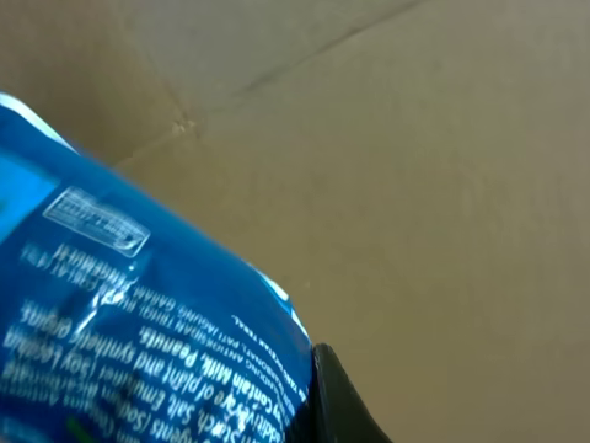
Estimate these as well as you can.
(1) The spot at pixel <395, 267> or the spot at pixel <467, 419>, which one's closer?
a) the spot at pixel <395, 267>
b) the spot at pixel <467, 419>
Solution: a
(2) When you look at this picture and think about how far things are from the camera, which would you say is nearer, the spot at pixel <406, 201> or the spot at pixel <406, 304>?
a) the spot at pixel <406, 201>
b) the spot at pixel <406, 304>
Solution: a
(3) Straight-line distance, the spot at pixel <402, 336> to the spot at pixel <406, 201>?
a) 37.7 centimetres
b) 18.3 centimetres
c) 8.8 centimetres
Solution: b
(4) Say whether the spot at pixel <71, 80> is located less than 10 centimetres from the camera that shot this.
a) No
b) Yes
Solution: a
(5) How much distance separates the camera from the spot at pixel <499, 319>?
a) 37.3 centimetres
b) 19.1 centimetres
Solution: a
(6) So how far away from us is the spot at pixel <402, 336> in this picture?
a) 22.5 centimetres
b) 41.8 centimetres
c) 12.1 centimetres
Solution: b
